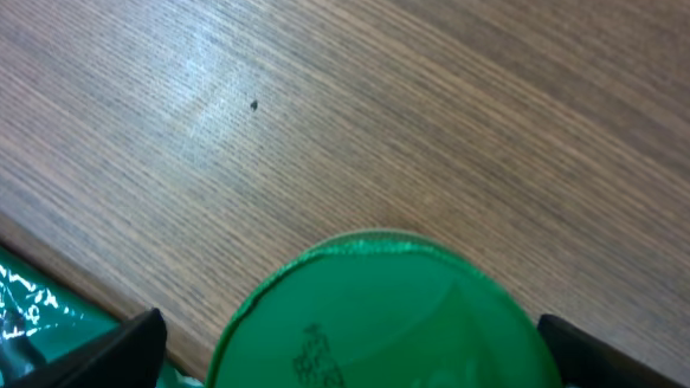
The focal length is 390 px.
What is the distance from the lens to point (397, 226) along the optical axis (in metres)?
0.154

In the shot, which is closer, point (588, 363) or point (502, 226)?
point (588, 363)

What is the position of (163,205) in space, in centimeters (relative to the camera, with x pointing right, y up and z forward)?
(-7.7, -0.5, 16.4)

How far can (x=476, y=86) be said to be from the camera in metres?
0.155

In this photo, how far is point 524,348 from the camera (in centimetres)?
7.1

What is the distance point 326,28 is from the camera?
0.537 feet

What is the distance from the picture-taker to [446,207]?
0.153 m

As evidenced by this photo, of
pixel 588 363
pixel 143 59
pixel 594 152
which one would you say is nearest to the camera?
pixel 588 363

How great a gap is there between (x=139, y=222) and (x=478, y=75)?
156mm

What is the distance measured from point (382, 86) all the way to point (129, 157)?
0.114 m

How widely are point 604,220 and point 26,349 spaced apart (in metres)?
0.231

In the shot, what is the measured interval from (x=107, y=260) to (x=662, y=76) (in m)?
0.240

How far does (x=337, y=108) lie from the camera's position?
160mm

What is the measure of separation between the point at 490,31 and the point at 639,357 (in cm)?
13.9

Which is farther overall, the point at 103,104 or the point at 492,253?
the point at 103,104

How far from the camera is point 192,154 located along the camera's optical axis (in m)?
0.165

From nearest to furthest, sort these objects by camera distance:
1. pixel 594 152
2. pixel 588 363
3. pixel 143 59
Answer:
pixel 588 363 < pixel 594 152 < pixel 143 59

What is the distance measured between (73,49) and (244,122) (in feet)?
0.293

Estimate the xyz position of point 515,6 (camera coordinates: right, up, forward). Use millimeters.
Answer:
(71, 78, 156)

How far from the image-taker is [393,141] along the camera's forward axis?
0.157m

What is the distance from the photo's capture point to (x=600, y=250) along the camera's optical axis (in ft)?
0.480

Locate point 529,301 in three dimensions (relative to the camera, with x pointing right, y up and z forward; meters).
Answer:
(0.071, -0.041, 0.147)

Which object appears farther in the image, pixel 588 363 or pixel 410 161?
pixel 410 161
